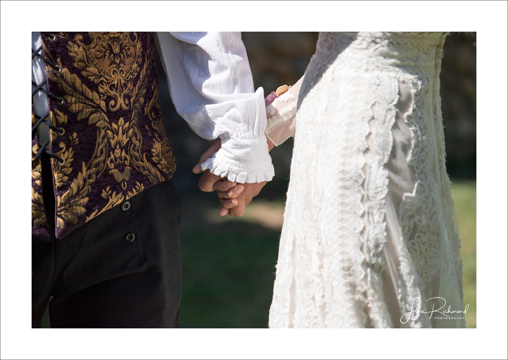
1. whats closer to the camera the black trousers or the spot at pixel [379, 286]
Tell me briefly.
The spot at pixel [379, 286], it seems.
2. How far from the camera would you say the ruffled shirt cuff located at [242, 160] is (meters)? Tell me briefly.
Estimated at 1.37 meters.
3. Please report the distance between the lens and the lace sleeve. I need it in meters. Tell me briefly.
Roughly 1.45 meters from the viewpoint.
